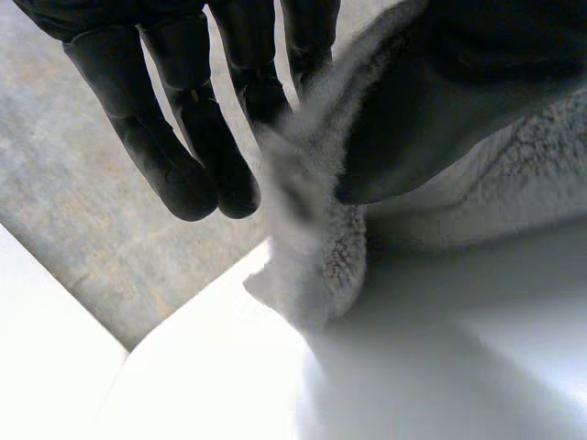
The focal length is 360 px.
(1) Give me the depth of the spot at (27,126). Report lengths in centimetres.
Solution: ~52.5 centimetres
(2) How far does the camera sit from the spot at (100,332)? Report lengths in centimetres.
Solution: ~55.3 centimetres
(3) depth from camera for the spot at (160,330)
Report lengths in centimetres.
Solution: ~55.6 centimetres
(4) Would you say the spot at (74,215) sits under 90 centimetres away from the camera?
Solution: yep
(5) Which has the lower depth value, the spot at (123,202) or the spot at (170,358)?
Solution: the spot at (170,358)
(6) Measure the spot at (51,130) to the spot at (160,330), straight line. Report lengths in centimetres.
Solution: ~34.2 centimetres
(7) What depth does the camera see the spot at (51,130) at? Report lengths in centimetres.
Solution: ~53.1 centimetres
